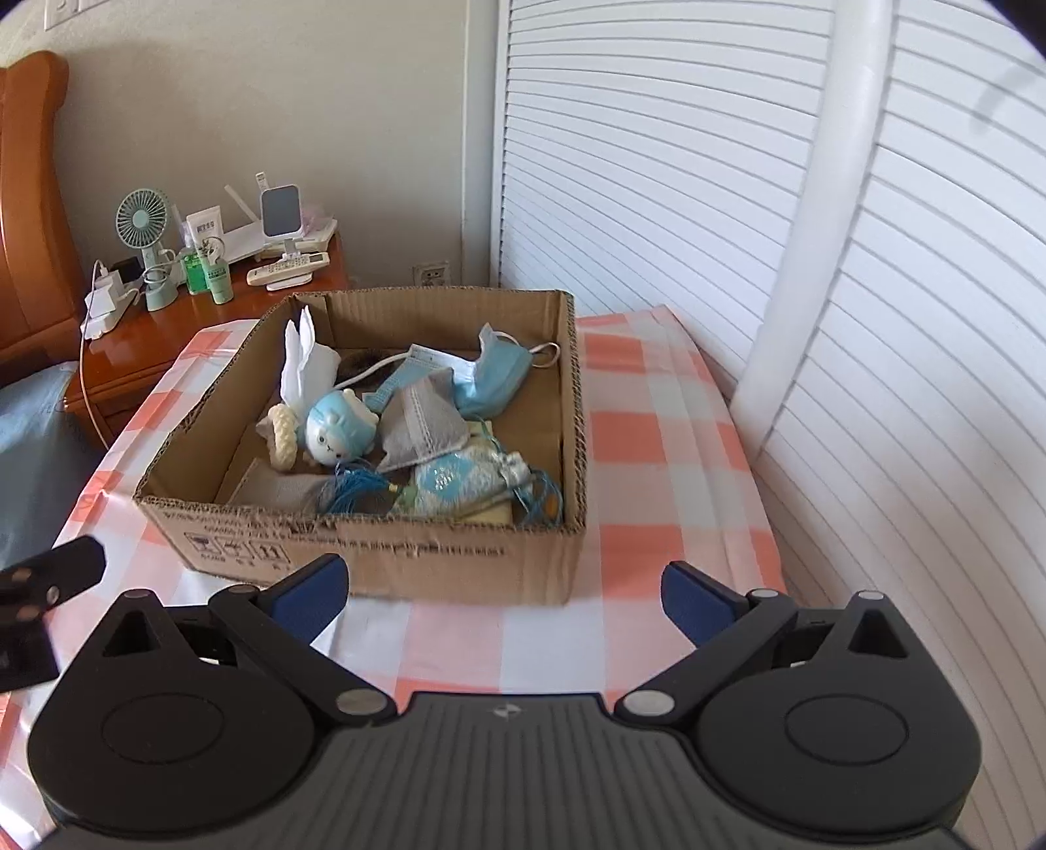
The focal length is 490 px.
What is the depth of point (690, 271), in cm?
48.0
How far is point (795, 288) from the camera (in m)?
0.31
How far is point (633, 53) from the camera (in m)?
0.42
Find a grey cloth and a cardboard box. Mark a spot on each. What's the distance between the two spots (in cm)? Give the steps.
Grey cloth: at (423, 426), depth ≈ 31.0 cm
Cardboard box: at (401, 559), depth ≈ 23.6 cm
Offset in the image plane ≈ 6.9 cm
Depth offset = 31.0 - 23.6 = 7.4 cm
Total distance = √(offset in the image plane² + depth offset²) = √(6.9² + 7.4²) = 10.1 cm
